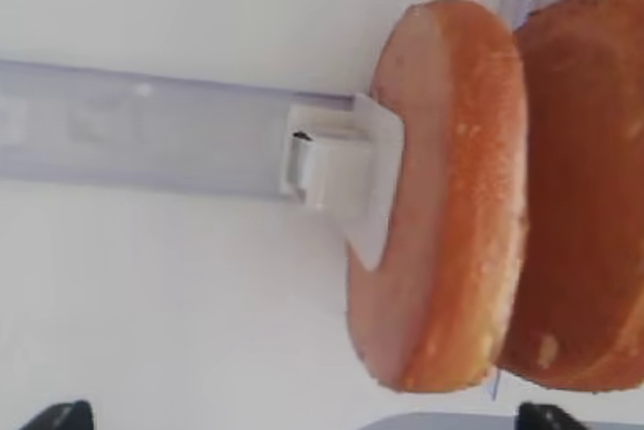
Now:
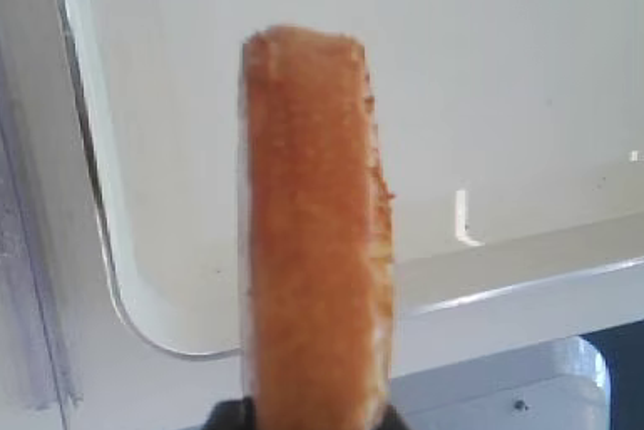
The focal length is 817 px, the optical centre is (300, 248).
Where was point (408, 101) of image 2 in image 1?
out of view
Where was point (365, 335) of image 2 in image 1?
moved
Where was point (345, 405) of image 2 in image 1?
moved
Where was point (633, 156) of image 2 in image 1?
out of view
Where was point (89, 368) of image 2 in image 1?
hidden
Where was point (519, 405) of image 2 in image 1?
out of view
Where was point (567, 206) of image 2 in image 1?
out of view
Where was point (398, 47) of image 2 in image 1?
out of view
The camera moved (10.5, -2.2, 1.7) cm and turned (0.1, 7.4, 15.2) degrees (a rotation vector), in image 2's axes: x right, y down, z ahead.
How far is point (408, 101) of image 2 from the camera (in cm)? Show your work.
Same point in image 1: out of view, so can't triangulate
Depth ~ 27.9 cm
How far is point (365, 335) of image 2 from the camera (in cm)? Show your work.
Same point in image 1: it moved, so can't triangulate
Depth ~ 9.3 cm
